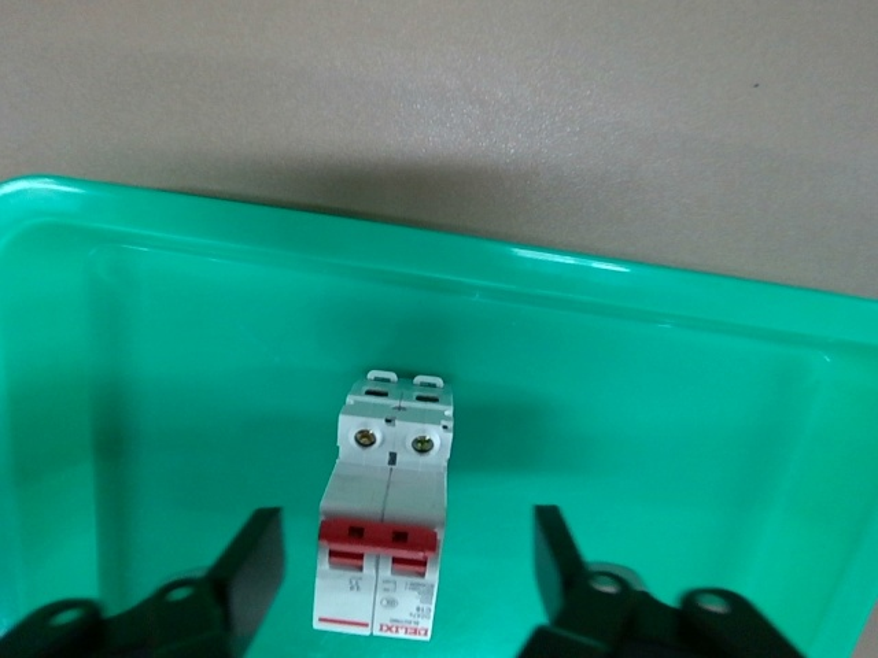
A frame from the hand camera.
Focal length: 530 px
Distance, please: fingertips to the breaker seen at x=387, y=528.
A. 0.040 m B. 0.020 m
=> B
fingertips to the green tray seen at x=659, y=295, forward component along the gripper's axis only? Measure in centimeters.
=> 1.3 cm.
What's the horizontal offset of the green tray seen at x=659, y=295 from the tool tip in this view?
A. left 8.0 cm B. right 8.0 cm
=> B
